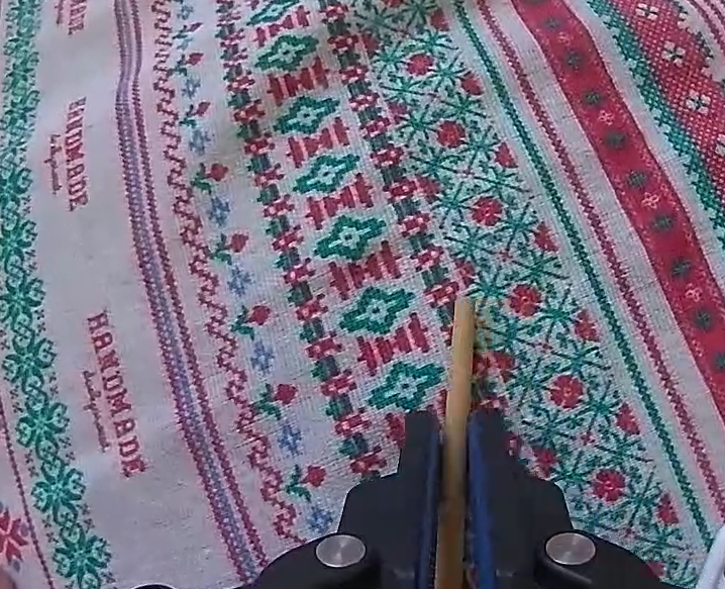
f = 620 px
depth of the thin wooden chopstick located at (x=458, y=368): 5 in
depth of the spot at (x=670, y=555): 4 in
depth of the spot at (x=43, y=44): 7 in
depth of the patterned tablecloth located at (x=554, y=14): 6 in
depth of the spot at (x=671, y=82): 5 in
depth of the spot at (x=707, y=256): 5 in
